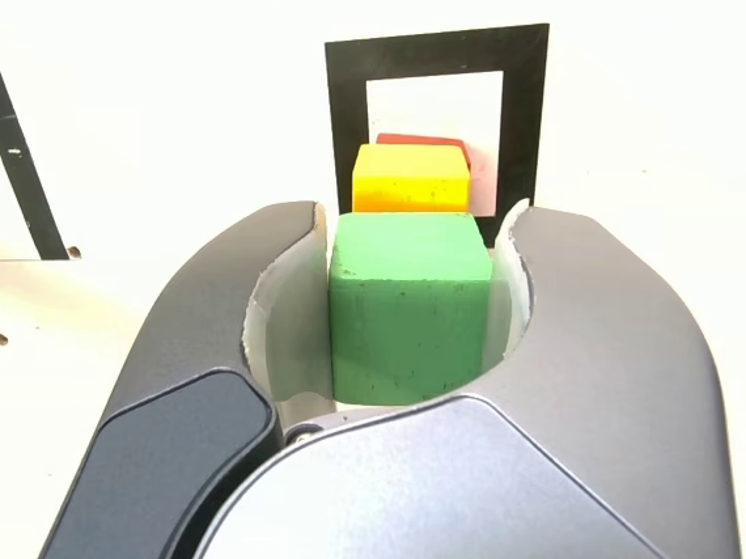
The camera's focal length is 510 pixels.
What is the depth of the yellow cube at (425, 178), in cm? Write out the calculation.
Real size ≈ 3.9 cm
Edge pixels: (352, 178), (469, 178)
Apparent size = 469 - 352 = 117 px
Distance = focal length * real size / apparent size = 510 * 3.9 / 117 = 17.0 cm
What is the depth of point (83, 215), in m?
0.295
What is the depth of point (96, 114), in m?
0.265
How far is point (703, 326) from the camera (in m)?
0.269
